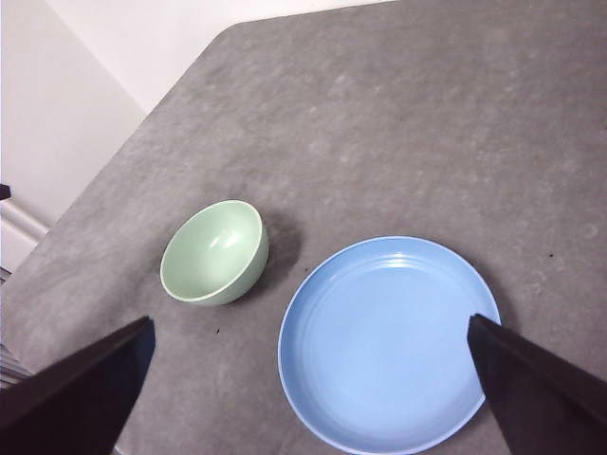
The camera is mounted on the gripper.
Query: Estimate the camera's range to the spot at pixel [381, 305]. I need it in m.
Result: From the viewpoint of this photo, the spot at pixel [381, 305] is 0.417 m away.
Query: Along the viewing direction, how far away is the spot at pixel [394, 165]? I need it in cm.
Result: The estimated depth of the spot at pixel [394, 165] from the camera is 52.6 cm.
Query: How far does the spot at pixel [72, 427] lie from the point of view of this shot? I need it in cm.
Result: The spot at pixel [72, 427] has a depth from the camera of 8.8 cm.
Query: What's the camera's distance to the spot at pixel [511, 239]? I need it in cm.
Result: From the viewpoint of this photo, the spot at pixel [511, 239] is 40.6 cm away.
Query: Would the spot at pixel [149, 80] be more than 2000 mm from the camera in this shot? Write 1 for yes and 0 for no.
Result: 0
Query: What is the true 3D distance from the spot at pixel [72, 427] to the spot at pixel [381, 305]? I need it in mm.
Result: The spot at pixel [72, 427] and the spot at pixel [381, 305] sit about 352 mm from each other.
